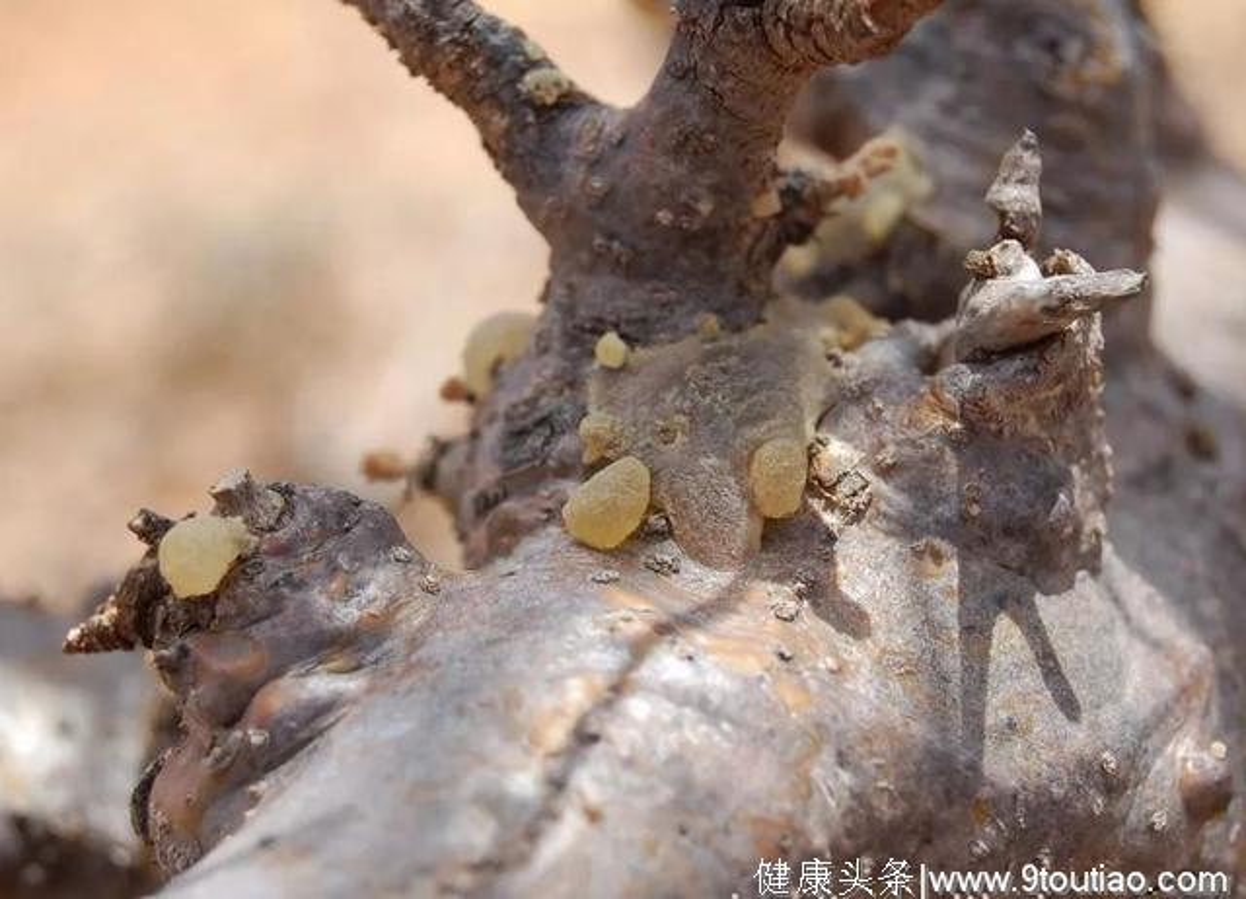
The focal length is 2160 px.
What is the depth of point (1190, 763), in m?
0.29
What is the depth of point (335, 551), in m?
0.26
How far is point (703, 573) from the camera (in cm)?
26.4
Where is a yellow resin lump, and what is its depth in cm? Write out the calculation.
Pixel: (201, 553)
Opposite edges: (166, 580), (240, 522)
Apparent size = sqrt((240 - 166)^2 + (580 - 522)^2) = 94 px
Actual size ≈ 1.1 cm
Distance from the camera = focal length * actual size / apparent size = 2160 * 1.1 / 94 = 25.3 cm
